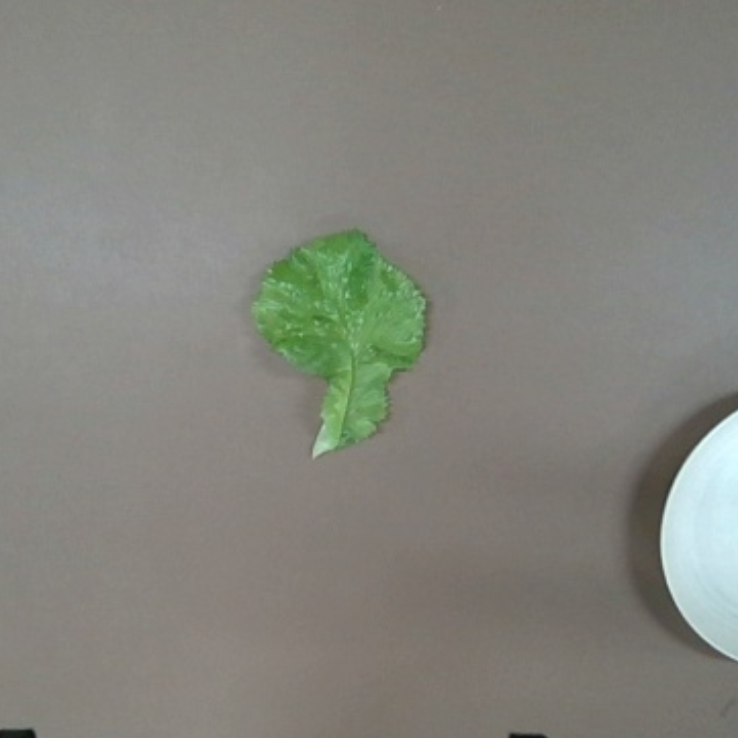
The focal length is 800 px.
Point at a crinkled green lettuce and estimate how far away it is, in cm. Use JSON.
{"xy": [336, 307], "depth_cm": 60.3}
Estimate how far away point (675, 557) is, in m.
0.609
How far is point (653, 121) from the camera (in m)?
0.579
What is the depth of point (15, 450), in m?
0.642
